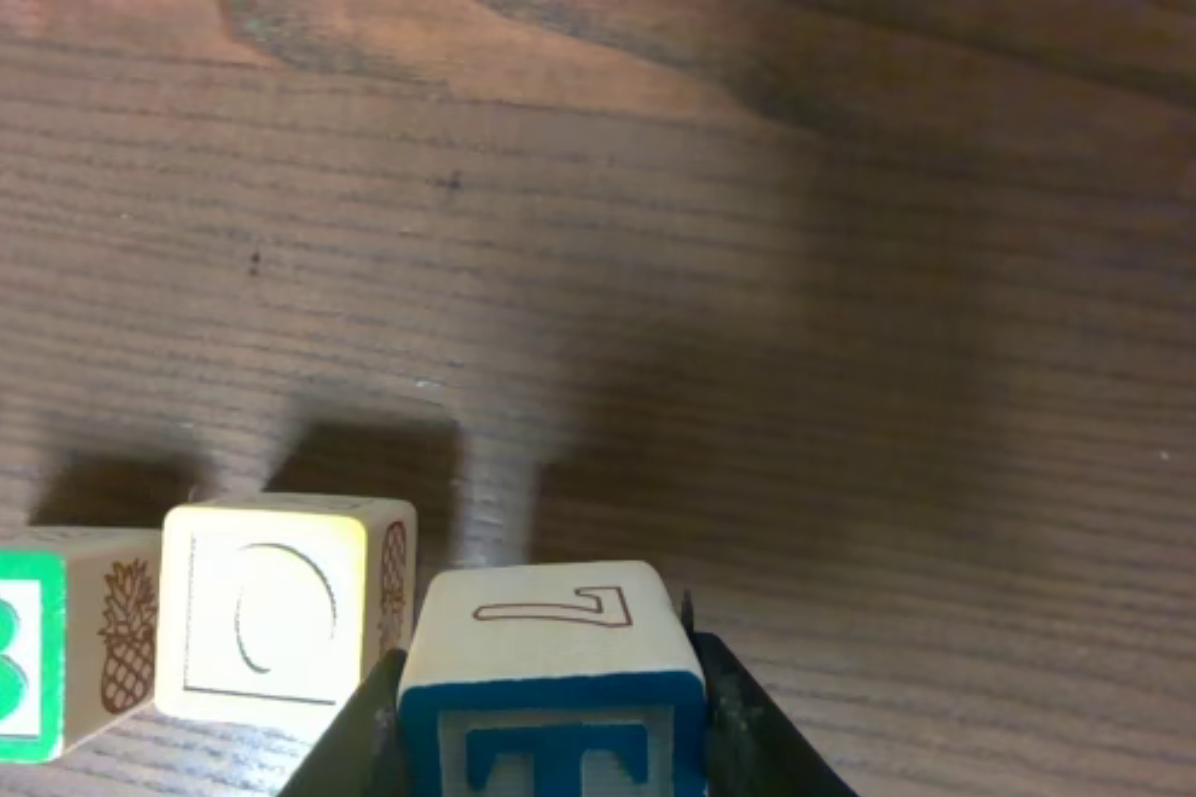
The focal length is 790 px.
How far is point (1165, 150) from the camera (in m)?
0.128
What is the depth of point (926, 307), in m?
0.131
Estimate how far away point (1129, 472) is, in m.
0.127
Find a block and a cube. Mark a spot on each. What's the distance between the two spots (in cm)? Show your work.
Block: at (554, 696), depth ≈ 7.7 cm
Cube: at (13, 624), depth ≈ 11.2 cm
Offset across the image ≈ 7.7 cm
Depth offset = 11.2 − 7.7 = 3.5 cm
Straight-line distance = √(offset across the image² + depth offset²) = √(7.7² + 3.5²) = 8.5 cm
